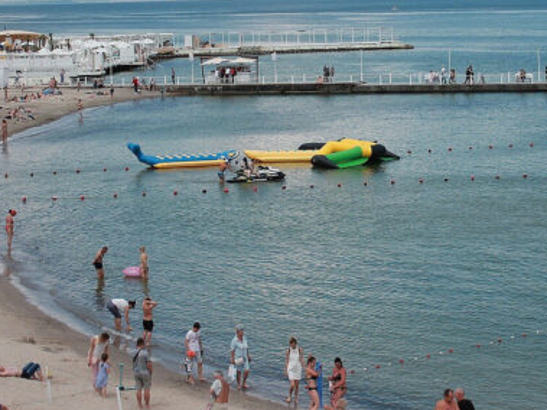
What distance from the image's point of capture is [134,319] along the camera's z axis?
27864mm

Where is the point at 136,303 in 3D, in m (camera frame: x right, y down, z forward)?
(-3.61, 2.61, 29.22)

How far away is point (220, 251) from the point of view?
3490 cm

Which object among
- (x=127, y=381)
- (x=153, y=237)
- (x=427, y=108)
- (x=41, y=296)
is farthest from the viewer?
(x=427, y=108)

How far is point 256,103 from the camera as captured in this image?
79.6 meters

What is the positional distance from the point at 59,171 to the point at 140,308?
24411 millimetres

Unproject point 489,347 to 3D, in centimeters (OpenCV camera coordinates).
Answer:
(489, 321, 2442)

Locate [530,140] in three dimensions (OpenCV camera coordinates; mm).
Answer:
(13619, -3406, 57136)

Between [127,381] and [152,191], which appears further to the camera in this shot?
[152,191]

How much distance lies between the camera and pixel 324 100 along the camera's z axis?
79.7 m

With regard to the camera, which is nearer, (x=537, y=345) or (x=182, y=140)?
(x=537, y=345)

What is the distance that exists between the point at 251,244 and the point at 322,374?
520 inches

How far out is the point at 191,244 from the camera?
119ft

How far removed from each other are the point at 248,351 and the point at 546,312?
769 centimetres

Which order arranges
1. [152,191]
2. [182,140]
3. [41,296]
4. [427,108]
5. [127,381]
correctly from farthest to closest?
[427,108] > [182,140] > [152,191] > [41,296] > [127,381]

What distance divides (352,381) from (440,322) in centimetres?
458

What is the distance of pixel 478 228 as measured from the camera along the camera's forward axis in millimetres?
36831

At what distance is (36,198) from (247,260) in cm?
1471

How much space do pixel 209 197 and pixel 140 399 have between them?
25018 millimetres

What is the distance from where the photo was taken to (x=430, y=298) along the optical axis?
93.9ft

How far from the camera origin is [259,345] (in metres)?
25.1

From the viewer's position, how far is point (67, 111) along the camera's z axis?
74595mm
